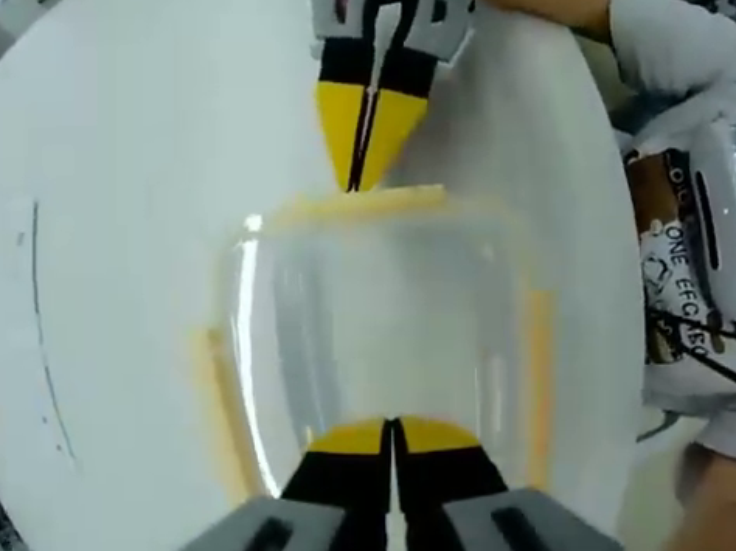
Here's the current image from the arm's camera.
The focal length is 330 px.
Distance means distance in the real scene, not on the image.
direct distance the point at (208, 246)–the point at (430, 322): 158 millimetres
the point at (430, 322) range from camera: 205 millimetres
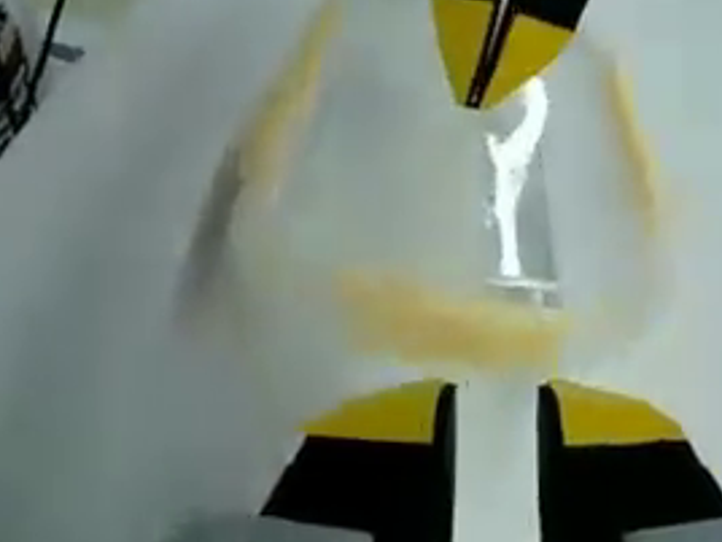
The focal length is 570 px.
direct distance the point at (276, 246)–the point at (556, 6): 158 millimetres
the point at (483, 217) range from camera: 286 millimetres
